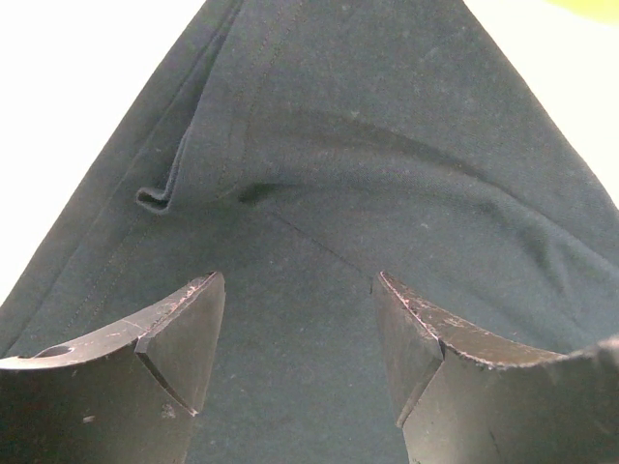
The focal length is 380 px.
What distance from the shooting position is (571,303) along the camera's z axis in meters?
0.296

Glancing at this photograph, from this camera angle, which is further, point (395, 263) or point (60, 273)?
point (395, 263)

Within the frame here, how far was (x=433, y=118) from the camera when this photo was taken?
0.205 metres

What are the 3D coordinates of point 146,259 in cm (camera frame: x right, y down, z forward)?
(-7.8, 1.0, 17.8)

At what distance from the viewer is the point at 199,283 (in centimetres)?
14.0

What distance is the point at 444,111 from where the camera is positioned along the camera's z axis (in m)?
0.206

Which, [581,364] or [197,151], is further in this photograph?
[197,151]

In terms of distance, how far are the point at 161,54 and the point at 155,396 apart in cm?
13.2

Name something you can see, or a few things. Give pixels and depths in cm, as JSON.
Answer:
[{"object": "dark cloth", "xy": [319, 174], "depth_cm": 19.4}]

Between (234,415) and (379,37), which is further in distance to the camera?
(234,415)

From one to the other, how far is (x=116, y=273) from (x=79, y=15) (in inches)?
4.17

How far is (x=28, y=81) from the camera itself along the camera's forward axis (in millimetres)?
142

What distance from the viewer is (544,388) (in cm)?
5.1

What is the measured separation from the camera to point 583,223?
0.271 metres

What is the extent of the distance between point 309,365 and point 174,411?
13.1 centimetres

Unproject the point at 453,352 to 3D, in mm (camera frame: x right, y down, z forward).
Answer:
(31, 25, 83)

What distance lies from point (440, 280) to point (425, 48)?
0.138 metres

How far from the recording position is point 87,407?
0.070 meters
